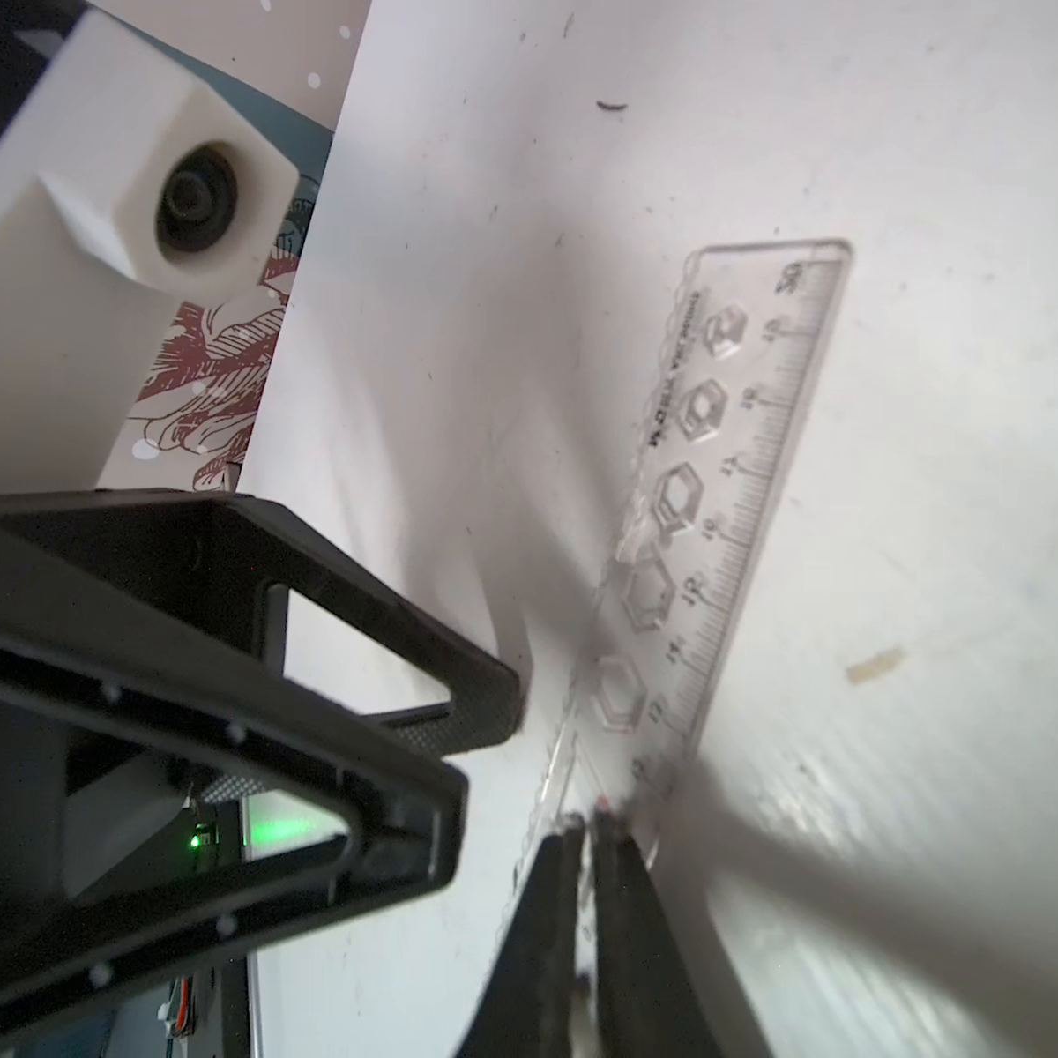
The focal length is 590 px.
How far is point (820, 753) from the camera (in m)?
0.08
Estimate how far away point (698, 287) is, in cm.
10.4
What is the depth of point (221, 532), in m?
0.12
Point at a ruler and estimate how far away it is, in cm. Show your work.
Position in the image: (761, 295)
Edges: (605, 808), (775, 243)
Span in the image = √((775 − 605)² + (808 − 243)²) = 590 px
Real span ≈ 9.3 cm
Distance = focal length × real span / span in the image = 590 × 9.3 / 590 = 9.3 cm
